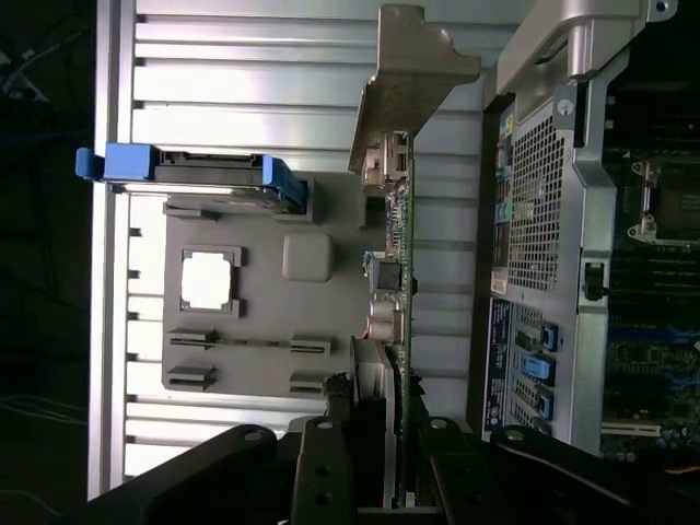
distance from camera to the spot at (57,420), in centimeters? 134 cm
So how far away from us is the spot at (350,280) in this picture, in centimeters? 39 cm
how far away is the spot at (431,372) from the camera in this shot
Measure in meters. 0.40 m
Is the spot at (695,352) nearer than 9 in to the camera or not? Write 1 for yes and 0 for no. 0
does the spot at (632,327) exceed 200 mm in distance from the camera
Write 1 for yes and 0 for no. 1
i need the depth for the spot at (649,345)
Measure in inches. 15 in
